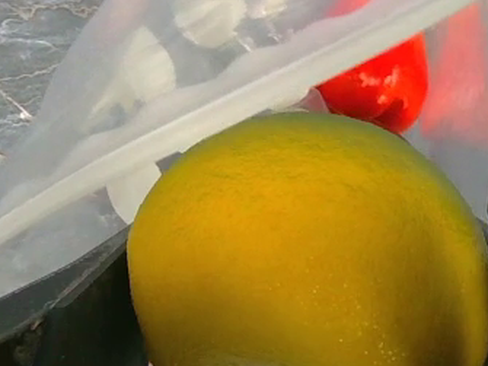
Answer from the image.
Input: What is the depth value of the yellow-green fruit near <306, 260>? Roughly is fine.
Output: From the look of it, the yellow-green fruit near <306, 260> is 92 mm from the camera.
